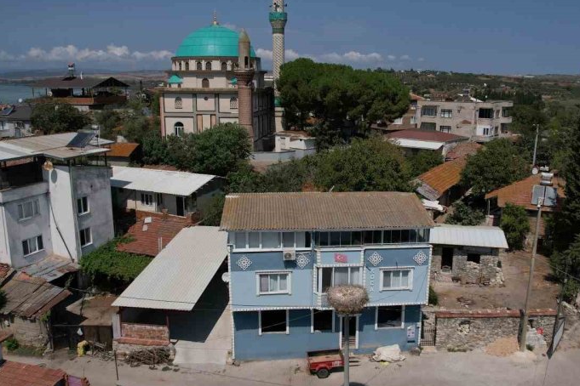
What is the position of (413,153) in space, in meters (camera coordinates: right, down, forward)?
(11.96, -3.82, 49.68)

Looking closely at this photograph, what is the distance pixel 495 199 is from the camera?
36.5m

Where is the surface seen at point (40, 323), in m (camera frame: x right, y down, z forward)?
(-10.78, 5.67, 22.85)

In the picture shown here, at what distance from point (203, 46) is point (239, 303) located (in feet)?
133

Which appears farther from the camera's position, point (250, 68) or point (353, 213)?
point (250, 68)

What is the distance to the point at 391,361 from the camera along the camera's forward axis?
2068 centimetres

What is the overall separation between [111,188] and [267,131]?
25.3 m

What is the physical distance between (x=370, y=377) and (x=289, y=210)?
7306mm

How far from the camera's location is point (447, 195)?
130 feet

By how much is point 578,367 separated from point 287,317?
11.8 metres

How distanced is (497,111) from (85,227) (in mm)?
51143

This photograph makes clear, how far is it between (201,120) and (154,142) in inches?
371

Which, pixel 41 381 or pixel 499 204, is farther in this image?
pixel 499 204

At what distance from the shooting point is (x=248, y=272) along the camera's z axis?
798 inches

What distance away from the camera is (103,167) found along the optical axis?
29927mm

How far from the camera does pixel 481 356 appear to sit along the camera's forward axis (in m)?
21.0

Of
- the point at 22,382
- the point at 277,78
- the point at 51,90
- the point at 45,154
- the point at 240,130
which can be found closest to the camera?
the point at 22,382

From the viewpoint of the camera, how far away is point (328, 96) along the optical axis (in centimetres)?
4822

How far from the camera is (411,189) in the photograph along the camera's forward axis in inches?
1305

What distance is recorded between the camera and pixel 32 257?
1058 inches

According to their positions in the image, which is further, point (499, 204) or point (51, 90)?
point (51, 90)

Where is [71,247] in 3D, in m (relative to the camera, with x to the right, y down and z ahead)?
(-11.48, 2.90, 27.79)

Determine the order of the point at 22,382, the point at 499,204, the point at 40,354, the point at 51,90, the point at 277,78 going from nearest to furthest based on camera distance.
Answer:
the point at 22,382 < the point at 40,354 < the point at 499,204 < the point at 277,78 < the point at 51,90
